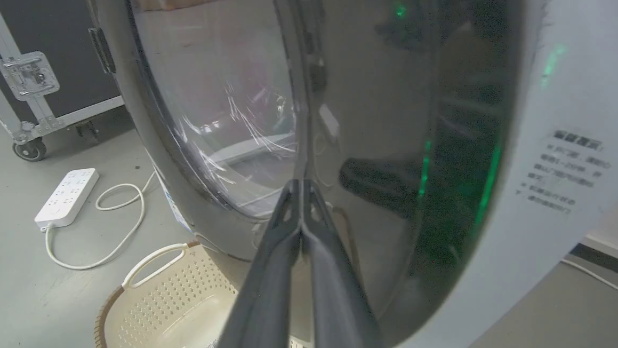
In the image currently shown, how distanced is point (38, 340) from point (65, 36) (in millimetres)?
864

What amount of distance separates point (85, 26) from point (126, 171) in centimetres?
49.4

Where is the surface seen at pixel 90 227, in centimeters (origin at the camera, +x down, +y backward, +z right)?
(14.9, -68.0, -60.6)

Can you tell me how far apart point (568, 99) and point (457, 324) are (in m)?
0.215

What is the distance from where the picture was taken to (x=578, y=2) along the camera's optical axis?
110 mm

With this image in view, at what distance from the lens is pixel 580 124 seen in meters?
0.129

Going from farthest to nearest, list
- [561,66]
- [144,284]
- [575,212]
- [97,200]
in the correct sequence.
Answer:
[97,200]
[144,284]
[575,212]
[561,66]

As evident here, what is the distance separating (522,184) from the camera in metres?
0.158

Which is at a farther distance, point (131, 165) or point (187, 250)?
point (131, 165)

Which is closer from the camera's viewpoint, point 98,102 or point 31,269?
point 31,269

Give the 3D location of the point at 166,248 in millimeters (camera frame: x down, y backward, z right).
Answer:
(131, -439, -249)

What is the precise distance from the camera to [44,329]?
47.1 centimetres

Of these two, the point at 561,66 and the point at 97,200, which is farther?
the point at 97,200

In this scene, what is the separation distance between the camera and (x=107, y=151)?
97.6cm

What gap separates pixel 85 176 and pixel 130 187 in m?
0.164

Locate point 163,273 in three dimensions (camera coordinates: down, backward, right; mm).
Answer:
(178, -450, -260)

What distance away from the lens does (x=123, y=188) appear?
808mm

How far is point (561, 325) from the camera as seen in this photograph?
523 millimetres

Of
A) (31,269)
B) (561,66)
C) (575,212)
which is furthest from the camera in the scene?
(31,269)

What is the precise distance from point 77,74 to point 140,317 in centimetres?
86.7

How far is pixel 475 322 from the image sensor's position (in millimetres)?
233

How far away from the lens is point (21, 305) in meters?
0.503

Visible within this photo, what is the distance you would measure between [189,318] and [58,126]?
2.740ft
